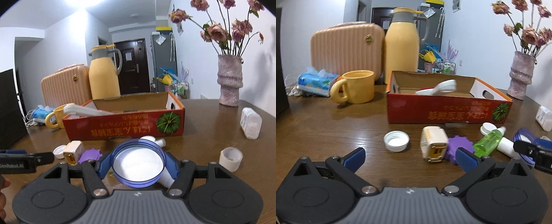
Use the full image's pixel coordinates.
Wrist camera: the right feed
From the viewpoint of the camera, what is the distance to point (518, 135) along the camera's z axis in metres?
0.177

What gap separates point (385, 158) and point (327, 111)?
0.753ft

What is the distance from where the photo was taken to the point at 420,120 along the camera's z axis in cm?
30.8

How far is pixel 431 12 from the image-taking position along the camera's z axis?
247.7 cm

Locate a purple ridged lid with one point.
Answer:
[456, 145]

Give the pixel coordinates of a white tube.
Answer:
(506,146)

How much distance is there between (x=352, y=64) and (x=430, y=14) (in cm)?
283.7

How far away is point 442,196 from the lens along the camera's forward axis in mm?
54

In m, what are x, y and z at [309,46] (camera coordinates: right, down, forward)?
(-2.164, -1.384, 2.095)

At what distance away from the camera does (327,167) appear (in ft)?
0.257

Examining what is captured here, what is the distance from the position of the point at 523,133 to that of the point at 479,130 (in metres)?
0.125

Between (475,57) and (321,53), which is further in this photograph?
(475,57)

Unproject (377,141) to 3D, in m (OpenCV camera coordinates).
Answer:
(-0.067, 0.054, 0.253)

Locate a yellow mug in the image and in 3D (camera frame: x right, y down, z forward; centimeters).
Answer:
(356, 87), at (-15.4, -6.7, 35.5)

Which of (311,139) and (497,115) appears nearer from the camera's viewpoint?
(311,139)

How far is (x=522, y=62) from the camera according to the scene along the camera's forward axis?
0.506 metres

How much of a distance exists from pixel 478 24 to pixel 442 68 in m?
0.888

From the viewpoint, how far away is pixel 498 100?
12.02 inches

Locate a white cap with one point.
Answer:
(396, 140)

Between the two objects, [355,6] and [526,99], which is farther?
[355,6]

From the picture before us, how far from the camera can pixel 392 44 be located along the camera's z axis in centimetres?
47.3

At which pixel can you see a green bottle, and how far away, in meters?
(488,142), 0.225 meters

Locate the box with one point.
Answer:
[449, 112]
